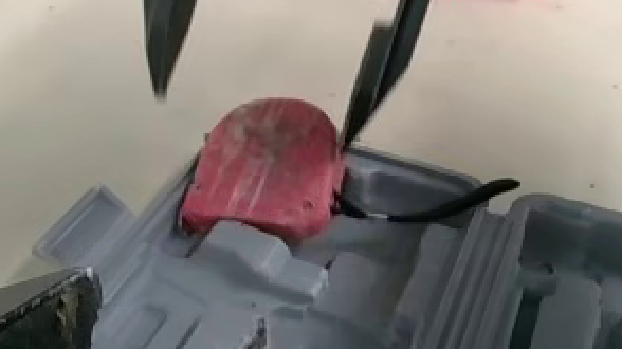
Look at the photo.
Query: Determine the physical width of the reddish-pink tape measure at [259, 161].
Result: 2.2 inches
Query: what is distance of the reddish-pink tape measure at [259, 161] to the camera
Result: 13.1 inches
